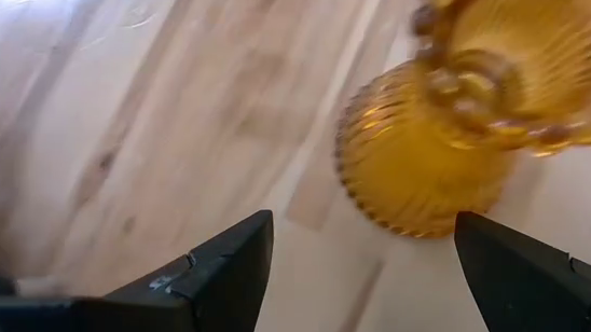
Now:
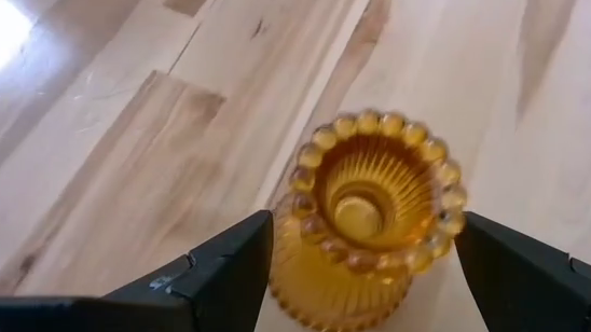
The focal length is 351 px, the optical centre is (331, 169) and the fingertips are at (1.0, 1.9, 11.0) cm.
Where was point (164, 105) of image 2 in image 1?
out of view
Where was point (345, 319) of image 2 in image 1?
[432, 221]
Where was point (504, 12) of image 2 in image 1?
out of view
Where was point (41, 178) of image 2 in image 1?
[104, 77]
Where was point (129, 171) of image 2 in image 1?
[191, 66]
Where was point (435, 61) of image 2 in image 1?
out of view
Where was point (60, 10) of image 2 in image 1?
out of view
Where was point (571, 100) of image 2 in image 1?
out of view
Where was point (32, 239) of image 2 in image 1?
[107, 138]
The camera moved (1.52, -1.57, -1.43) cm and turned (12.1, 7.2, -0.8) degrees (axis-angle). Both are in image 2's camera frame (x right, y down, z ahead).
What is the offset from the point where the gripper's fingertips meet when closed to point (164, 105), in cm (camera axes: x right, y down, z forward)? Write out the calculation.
Same point in image 1: out of view, so can't triangulate
Depth by eye ≈ 18.6 cm
Right of the camera ≈ -9.0 cm
Down from the camera ≈ -3.5 cm
From the fingertips = (right, down, depth) - fingertips = (-9.0, -3.5, 18.6) - (1.0, 1.9, 11.0) = (-10.0, -5.4, 7.6) cm
Is that point where the fingertips would close? no
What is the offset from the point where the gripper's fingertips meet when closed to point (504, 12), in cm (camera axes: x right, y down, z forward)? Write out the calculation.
Same point in image 1: out of view, so can't triangulate
Depth by eye ≈ 23.0 cm
Right of the camera = (x - centre x) · depth / focal length = (504 - 331) · 23.0 / 351 = 11.3 cm
Down from the camera = (y - centre y) · depth / focal length = (12 - 169) · 23.0 / 351 = -10.3 cm
From the fingertips = (right, down, depth) - fingertips = (11.3, -10.3, 23.0) - (1.0, 1.9, 11.0) = (10.3, -12.2, 12.0) cm
Is that point where the fingertips would close? no
